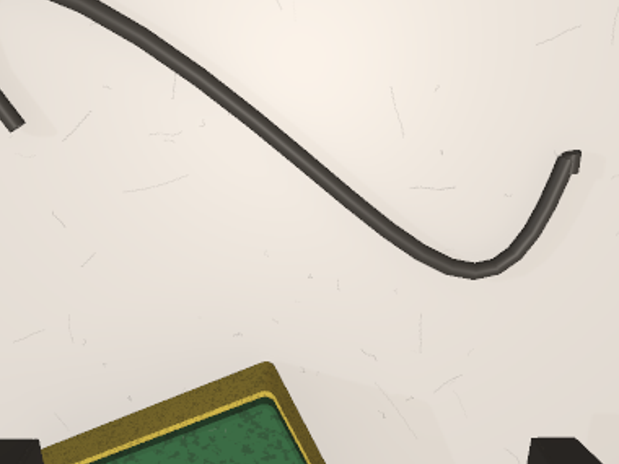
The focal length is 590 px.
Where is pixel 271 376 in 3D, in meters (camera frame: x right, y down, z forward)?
(-0.012, 0.047, 0.187)

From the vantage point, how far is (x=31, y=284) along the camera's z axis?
185 millimetres

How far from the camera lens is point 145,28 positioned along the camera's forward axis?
16.1 centimetres

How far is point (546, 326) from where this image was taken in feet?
0.651

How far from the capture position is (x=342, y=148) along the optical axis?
0.177 metres

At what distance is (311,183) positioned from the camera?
0.589 ft

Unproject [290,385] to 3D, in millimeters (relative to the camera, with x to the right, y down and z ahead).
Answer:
(-7, 53, 201)

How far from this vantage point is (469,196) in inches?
7.23

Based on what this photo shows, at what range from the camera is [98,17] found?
0.157 meters

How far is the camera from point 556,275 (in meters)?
0.193

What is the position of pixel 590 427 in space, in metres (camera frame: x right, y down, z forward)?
(0.099, 0.070, 0.212)

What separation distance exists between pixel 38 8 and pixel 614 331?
20.2 centimetres

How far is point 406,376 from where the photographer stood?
20.2 centimetres

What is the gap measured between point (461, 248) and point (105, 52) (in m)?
0.120
